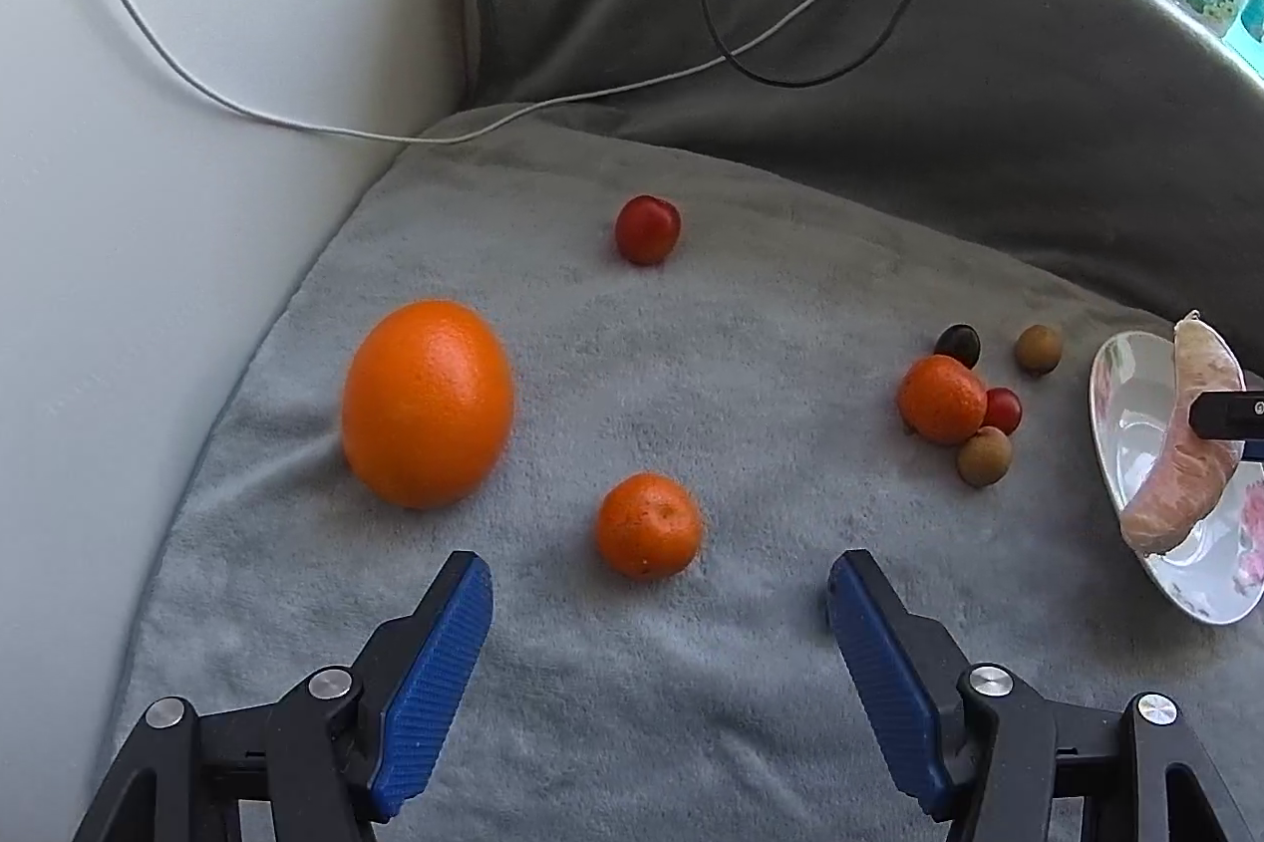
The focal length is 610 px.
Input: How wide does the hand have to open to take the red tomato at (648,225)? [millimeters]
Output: From the image, the width of the red tomato at (648,225) is estimated at 30 millimeters.
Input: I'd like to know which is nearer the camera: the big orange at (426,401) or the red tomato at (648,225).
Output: Between the big orange at (426,401) and the red tomato at (648,225), the one closer to the camera is the big orange.
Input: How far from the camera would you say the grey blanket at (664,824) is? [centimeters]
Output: The grey blanket at (664,824) has a depth from the camera of 16.8 centimeters.
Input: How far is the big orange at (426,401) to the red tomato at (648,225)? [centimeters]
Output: Going straight from the big orange at (426,401) to the red tomato at (648,225) covers 14.2 centimeters.
